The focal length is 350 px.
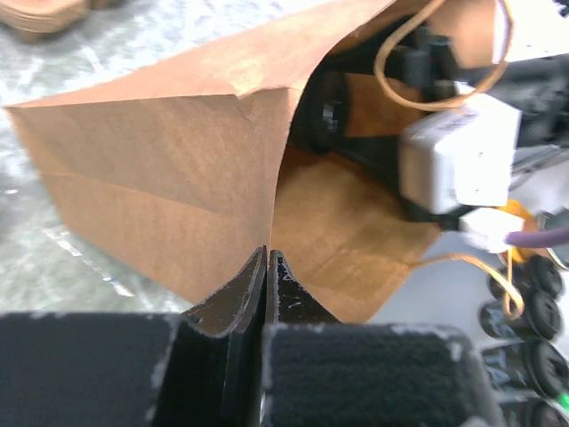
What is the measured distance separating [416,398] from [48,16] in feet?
1.528

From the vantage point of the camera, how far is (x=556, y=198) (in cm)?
85.1

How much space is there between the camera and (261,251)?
14.0 centimetres

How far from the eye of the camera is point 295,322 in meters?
0.075

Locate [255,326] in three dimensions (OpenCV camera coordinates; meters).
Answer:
(-0.006, 0.026, 0.081)

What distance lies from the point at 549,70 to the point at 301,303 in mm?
221

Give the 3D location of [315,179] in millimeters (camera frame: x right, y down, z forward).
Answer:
(31, -36, 341)

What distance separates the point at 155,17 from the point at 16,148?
0.284 meters

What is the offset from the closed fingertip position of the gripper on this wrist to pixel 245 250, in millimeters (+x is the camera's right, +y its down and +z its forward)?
(-13, 0, 24)

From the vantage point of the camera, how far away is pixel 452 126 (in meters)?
0.162

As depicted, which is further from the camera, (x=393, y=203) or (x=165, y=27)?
(x=165, y=27)

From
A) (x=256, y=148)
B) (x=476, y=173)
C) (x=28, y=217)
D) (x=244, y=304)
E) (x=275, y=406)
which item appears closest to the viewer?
(x=275, y=406)

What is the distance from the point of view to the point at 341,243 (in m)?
0.291

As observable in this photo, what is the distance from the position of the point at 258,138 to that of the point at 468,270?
2.182 ft

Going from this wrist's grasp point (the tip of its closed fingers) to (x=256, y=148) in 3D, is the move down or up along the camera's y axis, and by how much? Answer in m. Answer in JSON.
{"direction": "up", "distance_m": 0.045}

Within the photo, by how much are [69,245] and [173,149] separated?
0.232 metres

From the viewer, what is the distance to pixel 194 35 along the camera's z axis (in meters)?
0.530

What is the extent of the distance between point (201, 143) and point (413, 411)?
0.487ft

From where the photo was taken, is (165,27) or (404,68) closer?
(404,68)

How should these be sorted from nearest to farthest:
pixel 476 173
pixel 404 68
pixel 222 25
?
1. pixel 476 173
2. pixel 404 68
3. pixel 222 25

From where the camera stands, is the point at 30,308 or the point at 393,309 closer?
the point at 30,308

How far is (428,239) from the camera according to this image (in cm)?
26.3

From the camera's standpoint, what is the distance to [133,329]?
0.033 meters

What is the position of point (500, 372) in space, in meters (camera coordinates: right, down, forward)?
(0.337, 0.244, 0.535)

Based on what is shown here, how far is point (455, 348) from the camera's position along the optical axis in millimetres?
32

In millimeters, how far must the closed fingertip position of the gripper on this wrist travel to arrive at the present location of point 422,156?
85

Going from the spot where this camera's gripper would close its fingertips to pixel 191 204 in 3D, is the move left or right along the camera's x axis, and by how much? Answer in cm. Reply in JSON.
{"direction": "left", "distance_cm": 4.4}
